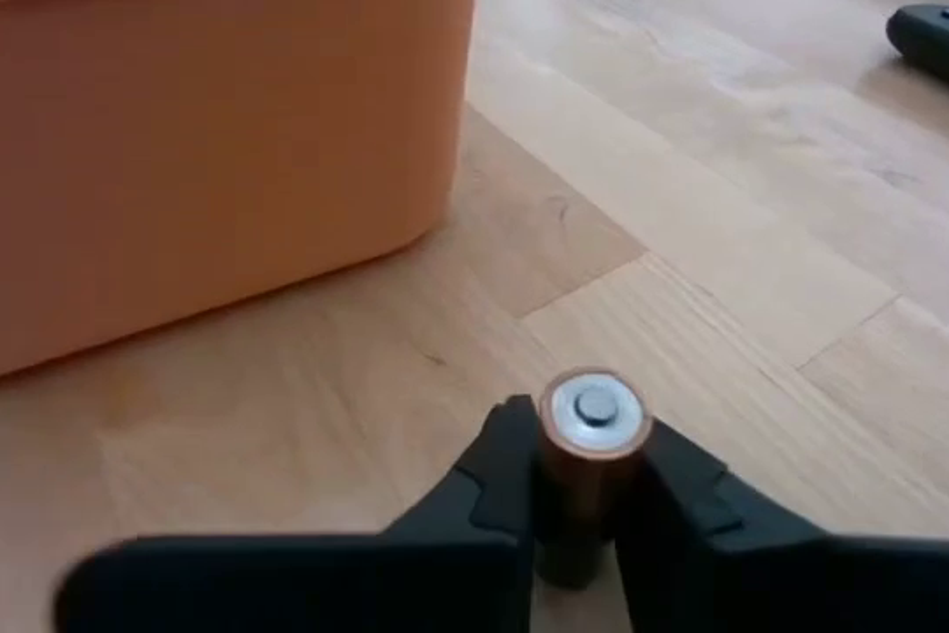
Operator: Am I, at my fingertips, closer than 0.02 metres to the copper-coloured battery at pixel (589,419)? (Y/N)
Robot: N
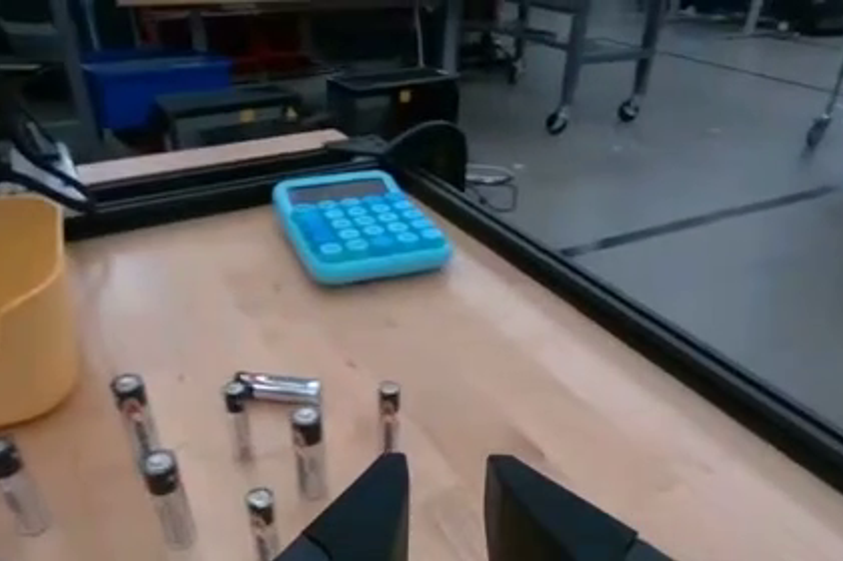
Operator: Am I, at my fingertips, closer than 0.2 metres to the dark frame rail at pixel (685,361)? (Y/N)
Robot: N
